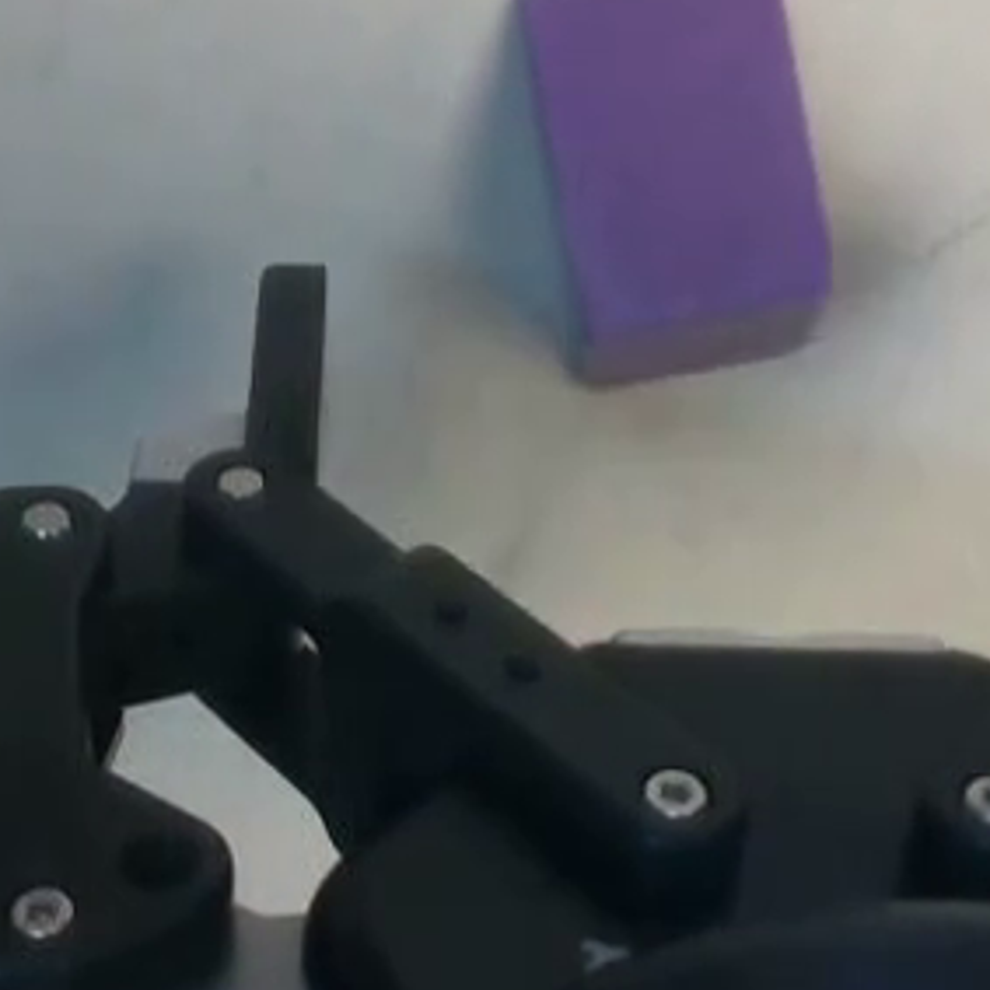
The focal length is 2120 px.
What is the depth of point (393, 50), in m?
0.250
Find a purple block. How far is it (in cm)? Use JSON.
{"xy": [690, 215], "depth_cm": 23.6}
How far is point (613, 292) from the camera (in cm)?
23.8
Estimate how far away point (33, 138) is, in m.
0.256
